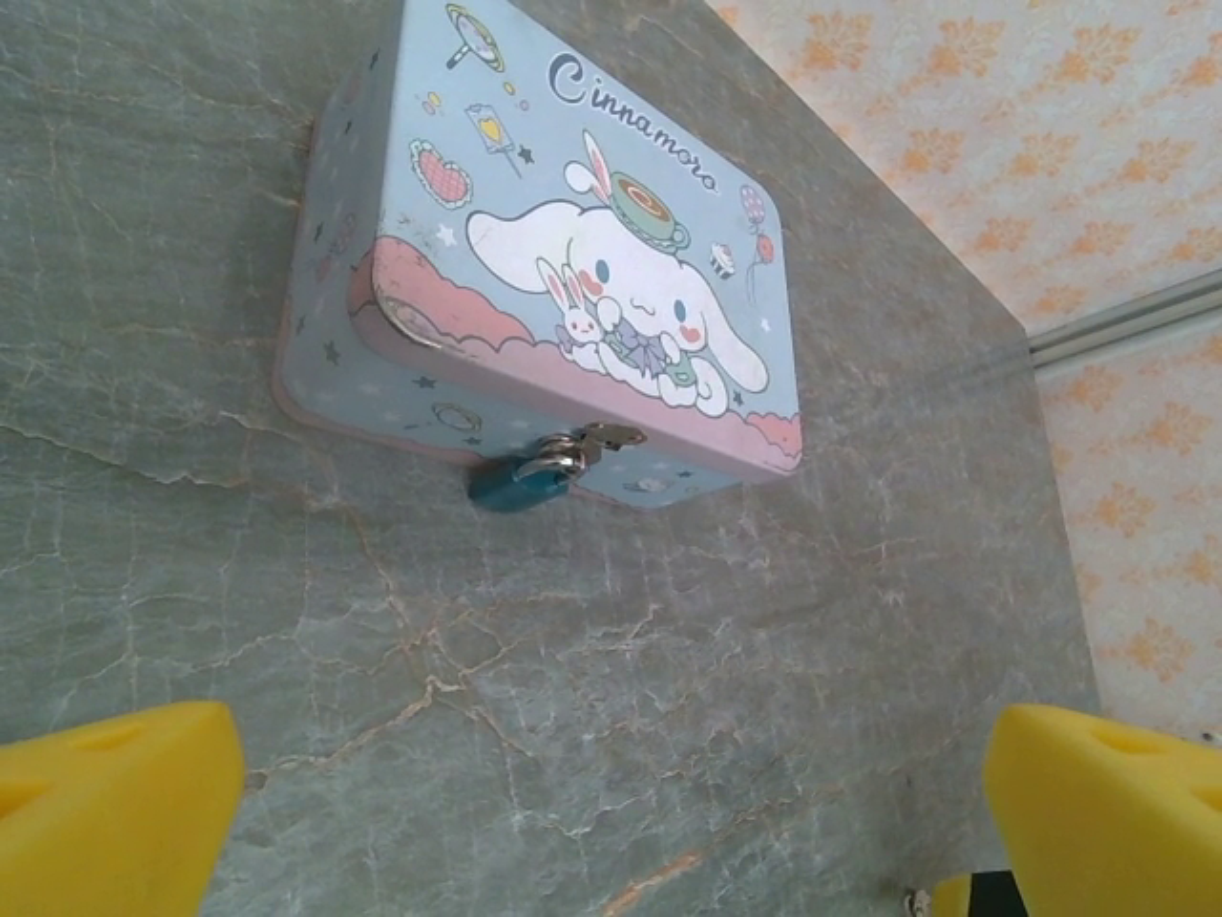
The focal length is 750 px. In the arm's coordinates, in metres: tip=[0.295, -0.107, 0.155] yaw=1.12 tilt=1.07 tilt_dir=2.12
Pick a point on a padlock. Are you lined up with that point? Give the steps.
Padlock: at (518, 480)
Going straight down, the gripper lands at: (221, 752)
Offset right in the picture ~ 0.072 m
Offset up in the picture ~ 0.086 m
Picture right, in the arm's axes = (cos(yaw), sin(yaw)) = (cos(1.12), sin(1.12)) = (0.436, 0.900)
Picture up, in the arm's axes = (-sin(yaw), cos(yaw)) = (-0.900, 0.436)
Move = offset right * picture right + offset up * picture up = 0.072 * (0.436, 0.900) + 0.086 * (-0.900, 0.436) = (-0.046, 0.102) m
New position = tip + move = (0.295, -0.107) + (-0.046, 0.102) = (0.249, -0.005) m
Length of the move = sqrt((-0.046)**2 + 0.102**2) = 0.112 m
Lined up (within 0.02 m)? 0.112 >= 0.02, so no
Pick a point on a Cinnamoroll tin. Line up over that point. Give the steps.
Cinnamoroll tin: at (575, 251)
Going straight down, the gripper lands at: (221, 752)
Offset right in the picture ~ 0.052 m
Offset up in the picture ~ 0.140 m
Picture right, in the arm's axes = (cos(yaw), sin(yaw)) = (cos(1.12), sin(1.12)) = (0.436, 0.900)
Picture up, in the arm's axes = (-sin(yaw), cos(yaw)) = (-0.900, 0.436)
Move = offset right * picture right + offset up * picture up = 0.052 * (0.436, 0.900) + 0.140 * (-0.900, 0.436) = (-0.103, 0.108) m
New position = tip + move = (0.295, -0.107) + (-0.103, 0.108) = (0.192, 0.001) m
Length of the move = sqrt((-0.103)**2 + 0.108**2) = 0.149 m
Lined up before the move (within 0.02 m)? 0.149 >= 0.02, so no
